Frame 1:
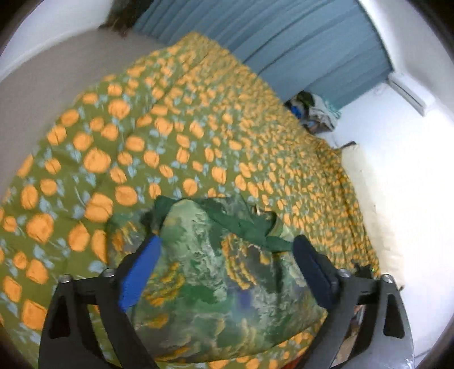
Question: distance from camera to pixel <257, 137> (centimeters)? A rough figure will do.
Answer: 70 cm.

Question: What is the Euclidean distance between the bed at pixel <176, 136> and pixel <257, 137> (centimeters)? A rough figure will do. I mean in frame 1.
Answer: 41 cm.

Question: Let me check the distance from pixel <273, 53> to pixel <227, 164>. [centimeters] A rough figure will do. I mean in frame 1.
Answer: 195 cm.

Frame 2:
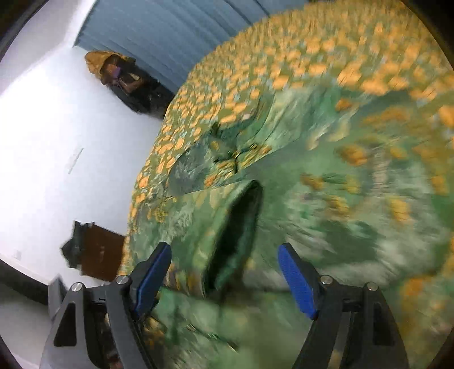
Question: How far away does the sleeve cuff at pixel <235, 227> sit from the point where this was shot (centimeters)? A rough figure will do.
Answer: 19 cm.

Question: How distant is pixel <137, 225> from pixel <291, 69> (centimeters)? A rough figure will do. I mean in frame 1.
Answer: 229 cm.

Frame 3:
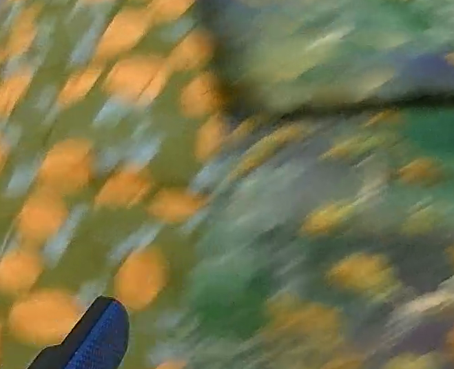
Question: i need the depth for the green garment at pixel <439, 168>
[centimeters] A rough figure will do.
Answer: 21 cm.

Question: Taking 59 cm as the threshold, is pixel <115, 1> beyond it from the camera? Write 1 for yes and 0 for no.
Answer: 0

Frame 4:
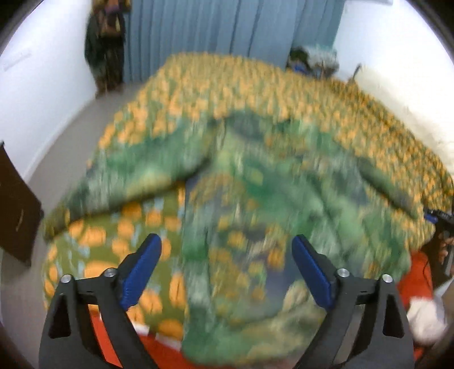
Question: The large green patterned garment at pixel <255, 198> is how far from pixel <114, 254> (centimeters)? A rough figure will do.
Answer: 26 cm.

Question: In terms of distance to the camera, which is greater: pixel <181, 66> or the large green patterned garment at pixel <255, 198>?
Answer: Pixel <181, 66>.

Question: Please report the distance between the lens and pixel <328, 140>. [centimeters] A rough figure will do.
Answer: 51 cm.

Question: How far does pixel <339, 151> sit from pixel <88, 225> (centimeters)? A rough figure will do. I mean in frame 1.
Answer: 212 cm.

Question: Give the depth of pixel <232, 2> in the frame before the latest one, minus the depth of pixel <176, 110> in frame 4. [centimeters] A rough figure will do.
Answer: -23 cm.

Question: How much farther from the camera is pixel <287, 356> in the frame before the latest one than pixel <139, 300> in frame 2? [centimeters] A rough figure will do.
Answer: 10 cm.

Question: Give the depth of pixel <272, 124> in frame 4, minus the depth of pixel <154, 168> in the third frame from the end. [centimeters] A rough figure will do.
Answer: -11 cm.

